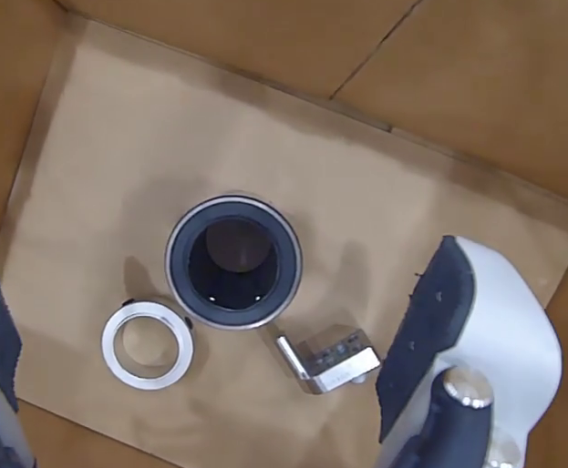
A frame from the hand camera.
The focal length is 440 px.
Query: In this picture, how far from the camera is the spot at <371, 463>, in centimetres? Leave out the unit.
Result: 24.3
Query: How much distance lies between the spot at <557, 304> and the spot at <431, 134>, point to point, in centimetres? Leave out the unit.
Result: 11.6
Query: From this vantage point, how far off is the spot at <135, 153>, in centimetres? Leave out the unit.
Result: 21.6
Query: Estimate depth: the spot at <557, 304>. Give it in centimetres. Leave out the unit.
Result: 23.8
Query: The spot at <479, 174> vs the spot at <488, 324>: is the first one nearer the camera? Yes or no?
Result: no
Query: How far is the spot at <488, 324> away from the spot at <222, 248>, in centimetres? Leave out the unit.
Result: 13.9
